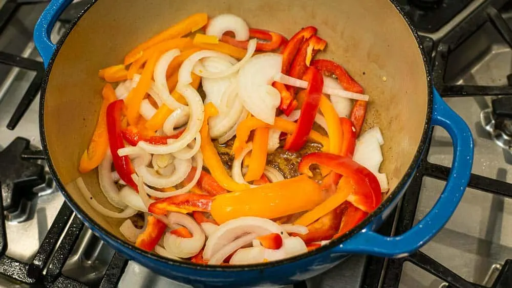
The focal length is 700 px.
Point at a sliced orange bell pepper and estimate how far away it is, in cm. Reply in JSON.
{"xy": [268, 200], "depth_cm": 50.8}
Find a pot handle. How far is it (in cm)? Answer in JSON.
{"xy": [440, 206], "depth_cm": 43.9}
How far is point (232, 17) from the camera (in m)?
0.612
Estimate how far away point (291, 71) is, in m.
0.592
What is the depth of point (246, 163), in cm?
56.0
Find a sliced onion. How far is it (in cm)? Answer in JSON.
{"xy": [324, 90], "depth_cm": 57.7}
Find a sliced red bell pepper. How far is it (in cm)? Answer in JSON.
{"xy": [119, 141], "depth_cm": 55.2}
